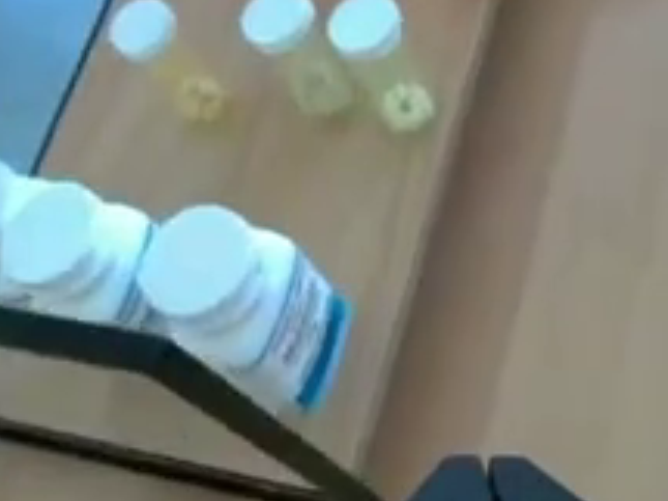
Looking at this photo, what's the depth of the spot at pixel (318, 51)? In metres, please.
Maybe 0.415 metres.

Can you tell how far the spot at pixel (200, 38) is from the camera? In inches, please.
Roughly 19.7 inches.

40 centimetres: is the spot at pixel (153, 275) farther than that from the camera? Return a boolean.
false

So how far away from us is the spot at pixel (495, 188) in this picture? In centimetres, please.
I'd say 45.7 centimetres.

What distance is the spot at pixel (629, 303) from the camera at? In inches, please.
The camera is 16.1 inches from the spot at pixel (629, 303).

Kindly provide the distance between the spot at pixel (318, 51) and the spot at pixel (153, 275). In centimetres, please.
Approximately 13.2 centimetres.

